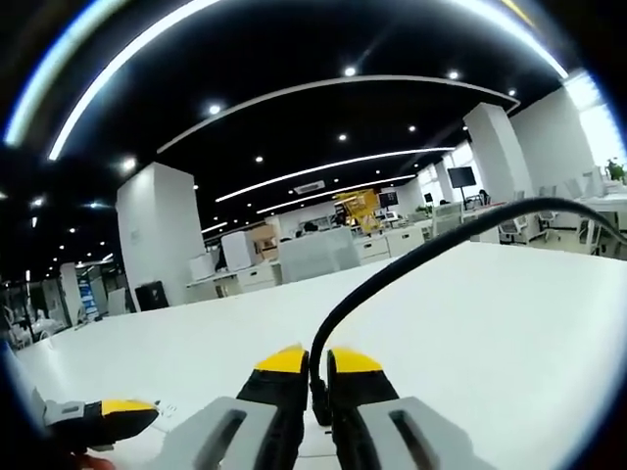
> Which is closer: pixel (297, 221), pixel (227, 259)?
pixel (227, 259)
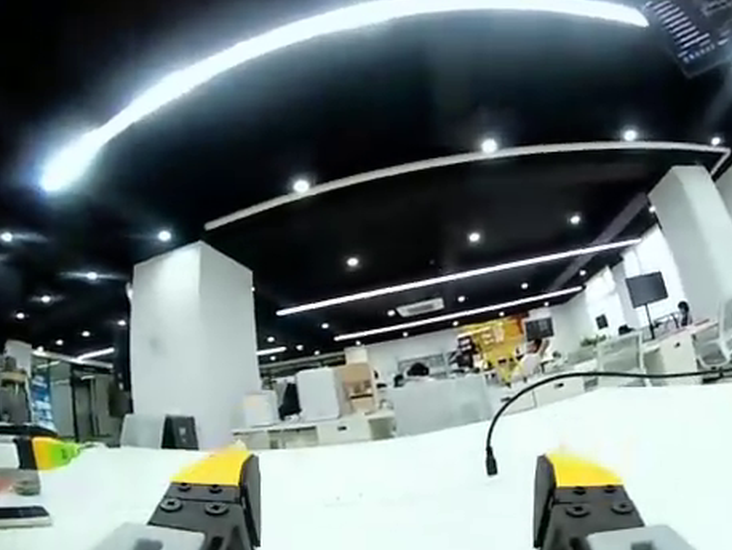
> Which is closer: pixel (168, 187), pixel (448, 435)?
pixel (448, 435)
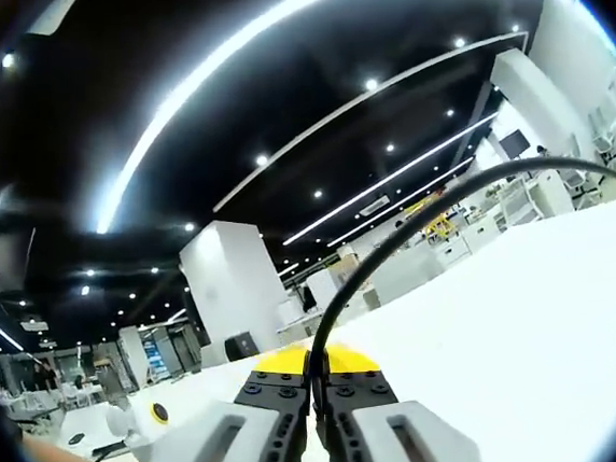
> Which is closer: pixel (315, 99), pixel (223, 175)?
pixel (315, 99)
